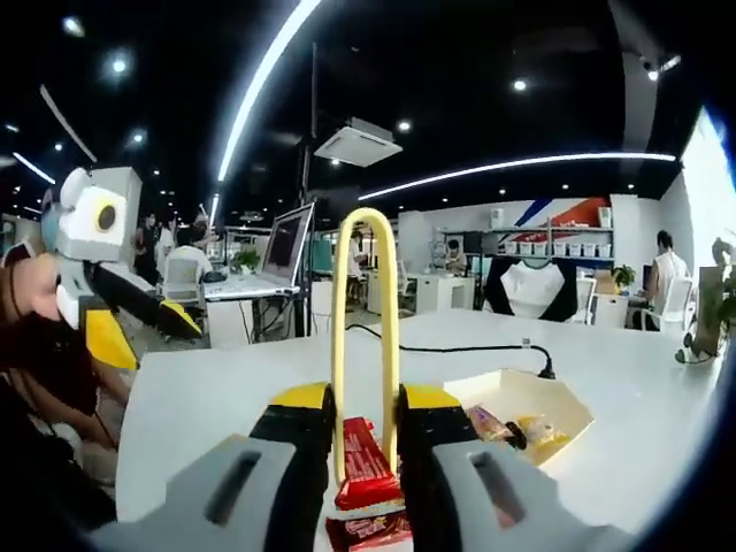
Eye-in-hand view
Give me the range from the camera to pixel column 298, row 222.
Approx. 0.69 m
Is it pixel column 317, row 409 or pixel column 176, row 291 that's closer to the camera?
Pixel column 317, row 409
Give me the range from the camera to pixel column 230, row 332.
Approx. 1.75 m
